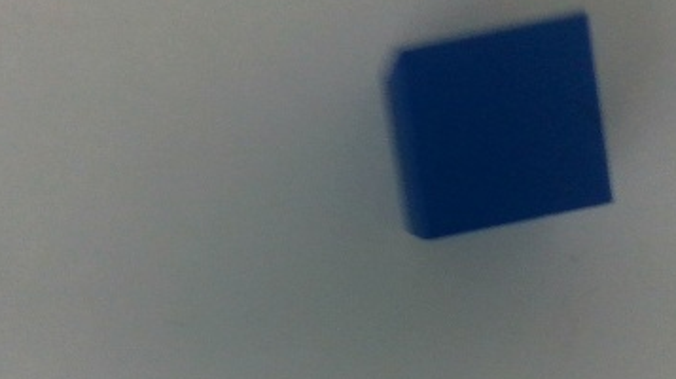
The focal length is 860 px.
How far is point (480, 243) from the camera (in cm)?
26.8
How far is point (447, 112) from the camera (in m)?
0.200
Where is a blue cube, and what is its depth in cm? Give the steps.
Location: (493, 93)
Edges: (480, 37), (517, 221)
Size in the image = √((517 − 480)² + (221 − 37)²) = 188 px
Actual size ≈ 4.4 cm
Depth = focal length × actual size / size in the image = 860 × 4.4 / 188 = 20.1 cm
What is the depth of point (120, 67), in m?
0.251
